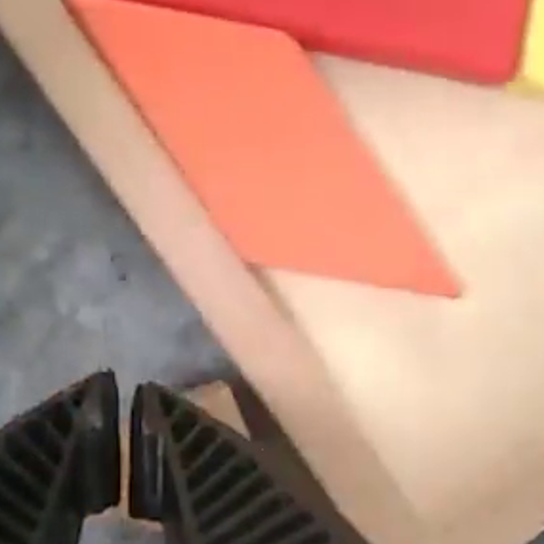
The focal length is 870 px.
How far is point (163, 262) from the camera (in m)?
0.137
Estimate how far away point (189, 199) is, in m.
0.131
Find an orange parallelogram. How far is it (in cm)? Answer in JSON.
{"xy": [268, 142], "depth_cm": 13.3}
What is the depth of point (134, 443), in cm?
11.8
